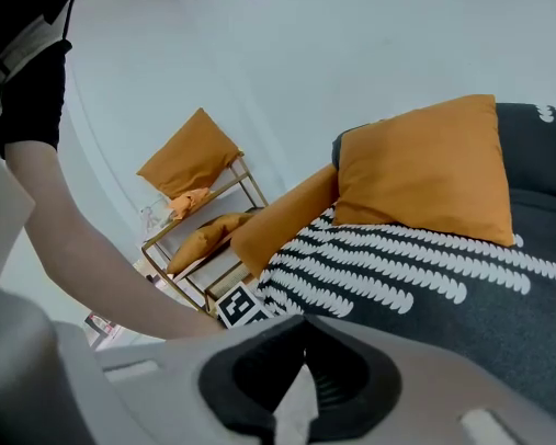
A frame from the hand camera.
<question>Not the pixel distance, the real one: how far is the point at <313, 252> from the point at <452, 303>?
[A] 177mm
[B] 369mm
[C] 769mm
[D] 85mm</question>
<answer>B</answer>
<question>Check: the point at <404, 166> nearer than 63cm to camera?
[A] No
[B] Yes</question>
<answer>B</answer>
